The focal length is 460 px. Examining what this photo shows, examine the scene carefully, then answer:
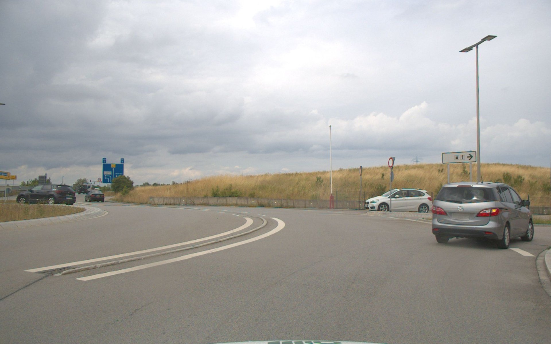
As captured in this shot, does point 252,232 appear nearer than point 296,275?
No

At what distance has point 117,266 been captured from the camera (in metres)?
8.34

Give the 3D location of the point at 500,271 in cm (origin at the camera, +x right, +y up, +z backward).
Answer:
(392, -173, -821)

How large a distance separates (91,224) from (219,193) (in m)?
29.9

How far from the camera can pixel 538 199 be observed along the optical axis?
45166 millimetres

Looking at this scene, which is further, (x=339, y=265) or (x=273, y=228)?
(x=273, y=228)

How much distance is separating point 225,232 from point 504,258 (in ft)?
25.8

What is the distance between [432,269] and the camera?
326 inches

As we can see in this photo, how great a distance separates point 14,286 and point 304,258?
514cm

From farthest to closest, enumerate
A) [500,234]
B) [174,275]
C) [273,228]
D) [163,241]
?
[273,228] > [163,241] > [500,234] > [174,275]

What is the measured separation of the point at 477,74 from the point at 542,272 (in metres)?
15.5

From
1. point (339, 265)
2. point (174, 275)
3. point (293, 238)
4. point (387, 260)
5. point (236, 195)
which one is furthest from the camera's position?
point (236, 195)

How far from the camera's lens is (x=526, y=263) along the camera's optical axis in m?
9.38

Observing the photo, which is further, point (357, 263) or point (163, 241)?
point (163, 241)

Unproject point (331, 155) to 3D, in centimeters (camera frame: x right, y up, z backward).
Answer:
(384, 96, -3419)

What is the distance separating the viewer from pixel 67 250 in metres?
10.1

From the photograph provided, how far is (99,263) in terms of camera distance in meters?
8.60

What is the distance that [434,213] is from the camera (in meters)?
11.7

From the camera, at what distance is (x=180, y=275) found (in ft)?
24.6

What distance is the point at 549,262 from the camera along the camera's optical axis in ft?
29.2

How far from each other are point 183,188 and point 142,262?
141 feet

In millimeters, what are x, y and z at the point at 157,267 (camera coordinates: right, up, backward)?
(-2174, -1672, -8254)

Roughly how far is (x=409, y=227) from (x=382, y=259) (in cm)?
836
